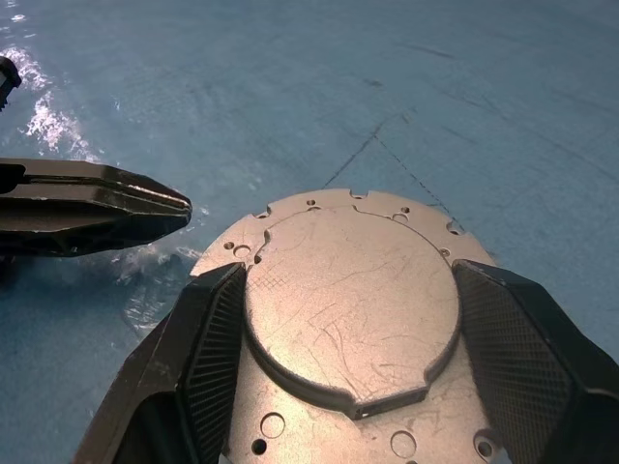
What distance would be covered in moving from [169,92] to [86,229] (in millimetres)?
147

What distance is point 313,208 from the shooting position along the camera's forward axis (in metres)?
0.126

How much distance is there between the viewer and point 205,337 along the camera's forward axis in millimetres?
71

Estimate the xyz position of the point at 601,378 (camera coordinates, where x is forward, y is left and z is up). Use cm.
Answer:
(5.9, -4.5, -2.2)

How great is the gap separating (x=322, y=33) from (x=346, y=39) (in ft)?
0.066

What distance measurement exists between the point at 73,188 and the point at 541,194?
0.649ft

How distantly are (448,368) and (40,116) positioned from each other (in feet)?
0.857

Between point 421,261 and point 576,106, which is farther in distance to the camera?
point 576,106

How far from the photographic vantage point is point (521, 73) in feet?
0.806

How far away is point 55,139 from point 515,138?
0.841ft

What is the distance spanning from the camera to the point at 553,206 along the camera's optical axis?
0.178m

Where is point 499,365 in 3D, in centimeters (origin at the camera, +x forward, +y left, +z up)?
(7.9, -4.0, -2.7)

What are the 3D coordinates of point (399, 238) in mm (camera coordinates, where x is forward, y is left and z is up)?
(108, -26, -1)

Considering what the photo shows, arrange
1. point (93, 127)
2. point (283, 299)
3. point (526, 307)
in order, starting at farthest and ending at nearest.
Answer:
point (93, 127)
point (283, 299)
point (526, 307)

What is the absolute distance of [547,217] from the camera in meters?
0.174

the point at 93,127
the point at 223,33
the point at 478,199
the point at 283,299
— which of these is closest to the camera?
the point at 283,299

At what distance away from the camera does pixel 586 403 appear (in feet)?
0.190

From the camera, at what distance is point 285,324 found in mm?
92

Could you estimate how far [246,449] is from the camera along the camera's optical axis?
80 millimetres

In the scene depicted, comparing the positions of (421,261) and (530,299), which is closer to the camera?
(530,299)

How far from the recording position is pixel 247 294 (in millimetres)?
99

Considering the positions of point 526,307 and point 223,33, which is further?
point 223,33

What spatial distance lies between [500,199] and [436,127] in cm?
5.8
